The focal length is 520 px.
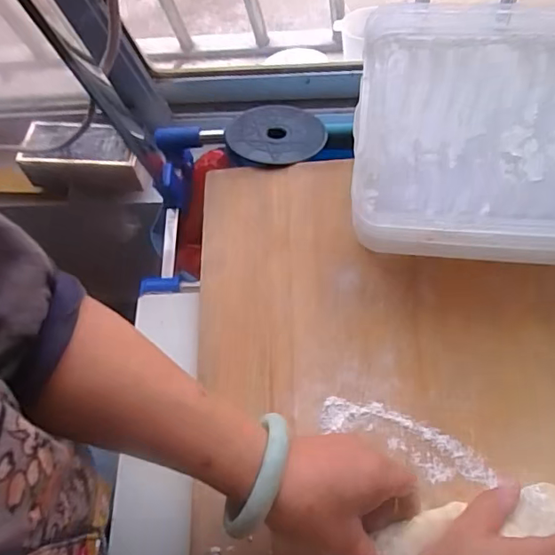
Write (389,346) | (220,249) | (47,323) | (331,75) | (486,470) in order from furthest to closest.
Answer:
1. (331,75)
2. (220,249)
3. (389,346)
4. (486,470)
5. (47,323)

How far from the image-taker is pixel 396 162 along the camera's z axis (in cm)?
42.5

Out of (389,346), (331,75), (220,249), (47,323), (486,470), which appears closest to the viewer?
(47,323)

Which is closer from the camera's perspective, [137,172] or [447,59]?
[447,59]

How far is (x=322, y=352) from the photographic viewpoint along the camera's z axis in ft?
1.499

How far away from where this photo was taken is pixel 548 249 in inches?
16.04

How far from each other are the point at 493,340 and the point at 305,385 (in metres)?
0.167

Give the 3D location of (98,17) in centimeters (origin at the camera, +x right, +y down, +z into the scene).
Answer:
(-18.2, -26.7, 53.9)

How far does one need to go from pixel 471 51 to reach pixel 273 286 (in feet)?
0.910

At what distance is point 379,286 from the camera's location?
465mm

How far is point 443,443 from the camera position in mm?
414

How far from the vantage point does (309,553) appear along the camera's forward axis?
1.364 feet

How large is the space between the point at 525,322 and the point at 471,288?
2.15 inches

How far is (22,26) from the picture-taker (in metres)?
0.786

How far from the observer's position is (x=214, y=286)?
49.3 centimetres

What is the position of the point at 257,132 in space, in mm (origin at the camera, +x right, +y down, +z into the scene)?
(-20, -155, 552)

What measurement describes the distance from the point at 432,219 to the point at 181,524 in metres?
0.327

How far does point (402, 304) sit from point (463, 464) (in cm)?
13.9

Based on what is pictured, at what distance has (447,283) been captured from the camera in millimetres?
455

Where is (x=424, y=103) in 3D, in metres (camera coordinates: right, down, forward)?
(0.127, -0.150, 0.430)

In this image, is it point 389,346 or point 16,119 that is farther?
point 16,119

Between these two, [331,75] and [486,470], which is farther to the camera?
[331,75]

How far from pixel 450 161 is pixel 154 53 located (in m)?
0.577
